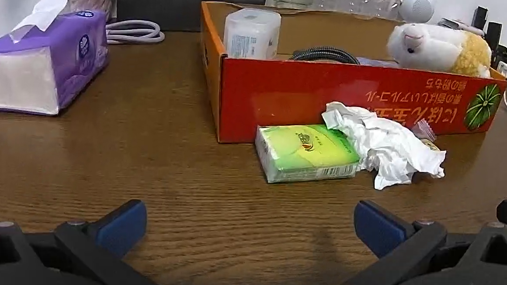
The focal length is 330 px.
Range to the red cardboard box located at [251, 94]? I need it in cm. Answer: 23.5 centimeters
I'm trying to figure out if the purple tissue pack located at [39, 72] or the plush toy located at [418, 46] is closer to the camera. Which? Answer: the purple tissue pack
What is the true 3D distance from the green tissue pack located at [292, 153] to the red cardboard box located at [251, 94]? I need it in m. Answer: 0.052 meters
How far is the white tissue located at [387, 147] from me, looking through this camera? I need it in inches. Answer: 8.9 inches
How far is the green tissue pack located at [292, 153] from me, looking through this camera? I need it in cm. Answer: 22.0 centimeters
